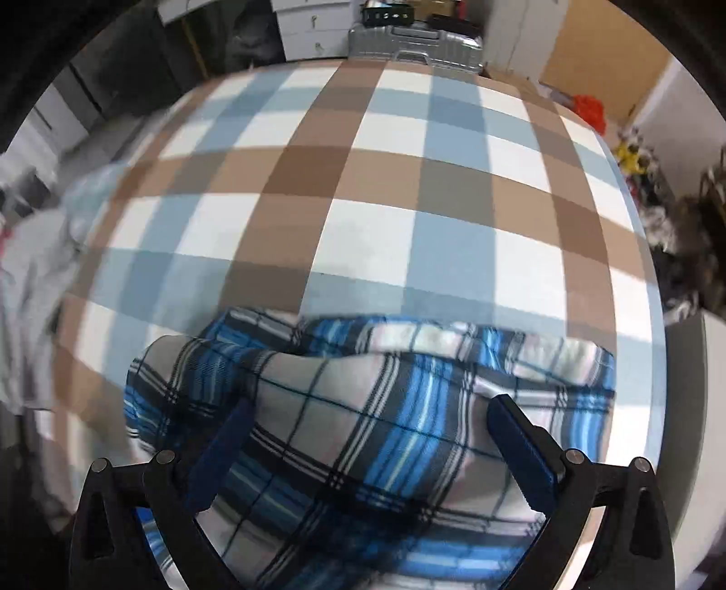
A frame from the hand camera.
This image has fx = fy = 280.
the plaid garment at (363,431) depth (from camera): 0.112 meters
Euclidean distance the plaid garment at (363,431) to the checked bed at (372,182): 0.177 meters
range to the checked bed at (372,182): 0.202 meters
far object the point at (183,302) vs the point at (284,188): the point at (284,188)
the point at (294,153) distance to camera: 0.212 meters
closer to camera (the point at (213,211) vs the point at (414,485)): the point at (414,485)
